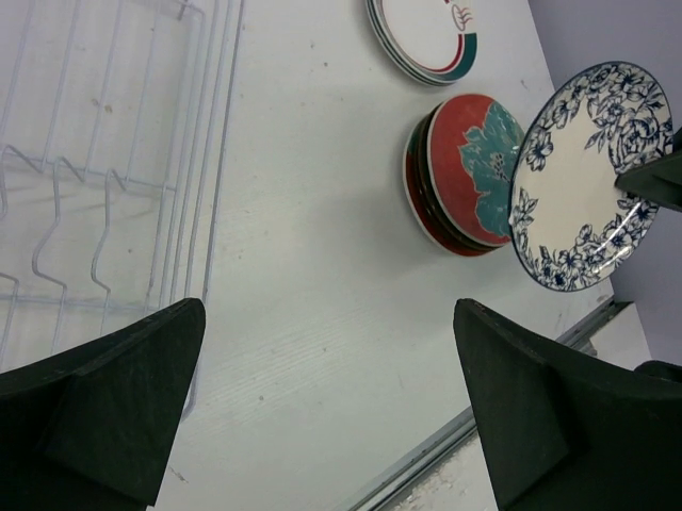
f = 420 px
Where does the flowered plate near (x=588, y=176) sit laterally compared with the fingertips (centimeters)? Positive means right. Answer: 24.8
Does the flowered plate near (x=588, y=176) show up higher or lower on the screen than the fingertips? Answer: higher
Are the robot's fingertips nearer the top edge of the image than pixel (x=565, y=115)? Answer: no
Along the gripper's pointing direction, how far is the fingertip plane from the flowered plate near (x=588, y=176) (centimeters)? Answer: 24.1
